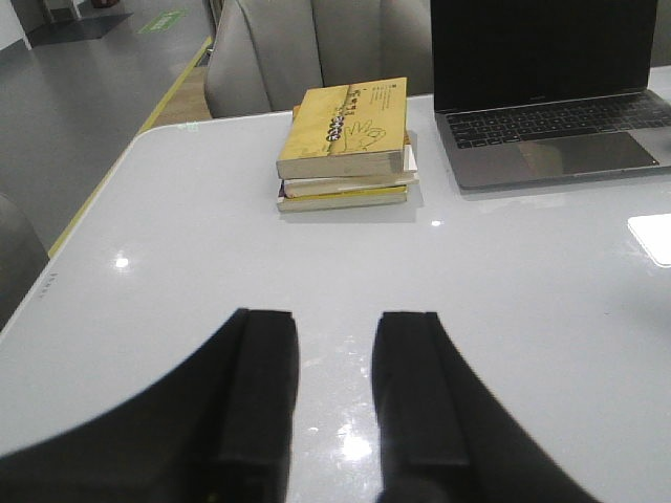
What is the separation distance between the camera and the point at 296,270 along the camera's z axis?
522 mm

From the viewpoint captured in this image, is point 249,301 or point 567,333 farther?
point 249,301

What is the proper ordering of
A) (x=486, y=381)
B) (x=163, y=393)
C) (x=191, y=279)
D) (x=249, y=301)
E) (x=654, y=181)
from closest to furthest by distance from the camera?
1. (x=163, y=393)
2. (x=486, y=381)
3. (x=249, y=301)
4. (x=191, y=279)
5. (x=654, y=181)

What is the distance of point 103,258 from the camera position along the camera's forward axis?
58.2 cm

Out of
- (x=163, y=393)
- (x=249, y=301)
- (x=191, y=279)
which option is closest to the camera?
(x=163, y=393)

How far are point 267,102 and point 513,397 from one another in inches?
33.12

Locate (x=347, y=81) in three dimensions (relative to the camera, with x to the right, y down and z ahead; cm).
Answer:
(2.4, -31.3, 109.5)

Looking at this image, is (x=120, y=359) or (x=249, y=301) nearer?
(x=120, y=359)

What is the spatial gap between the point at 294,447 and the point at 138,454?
32.7 centimetres

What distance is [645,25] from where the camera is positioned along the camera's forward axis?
69.9 cm

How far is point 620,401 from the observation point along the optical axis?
36.5cm

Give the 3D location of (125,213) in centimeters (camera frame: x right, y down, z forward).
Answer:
(-26.8, -1.9, 65.7)

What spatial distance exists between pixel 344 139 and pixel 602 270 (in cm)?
30.2

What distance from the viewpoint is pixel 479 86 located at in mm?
740

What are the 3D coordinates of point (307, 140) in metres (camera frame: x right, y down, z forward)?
(-0.034, -0.105, 0.616)

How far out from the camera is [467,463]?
6.9cm

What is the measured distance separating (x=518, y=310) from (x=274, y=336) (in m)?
0.381

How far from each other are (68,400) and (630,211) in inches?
21.94

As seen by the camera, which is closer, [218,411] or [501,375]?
[218,411]

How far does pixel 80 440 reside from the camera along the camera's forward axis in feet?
0.214

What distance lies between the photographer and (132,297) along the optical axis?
522mm

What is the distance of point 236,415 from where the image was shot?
3.22 inches

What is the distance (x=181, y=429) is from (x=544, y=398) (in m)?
0.361
